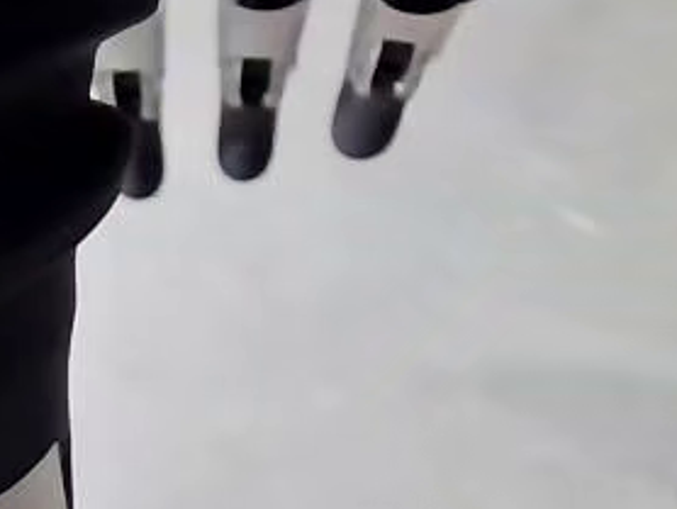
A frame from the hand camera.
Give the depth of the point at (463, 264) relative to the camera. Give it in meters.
0.36 meters
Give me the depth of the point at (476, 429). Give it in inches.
12 inches
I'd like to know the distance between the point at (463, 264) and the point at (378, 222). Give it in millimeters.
43 millimeters
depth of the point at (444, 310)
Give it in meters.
0.35 meters
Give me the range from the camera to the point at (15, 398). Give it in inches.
3 inches
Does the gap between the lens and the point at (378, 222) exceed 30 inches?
Nope
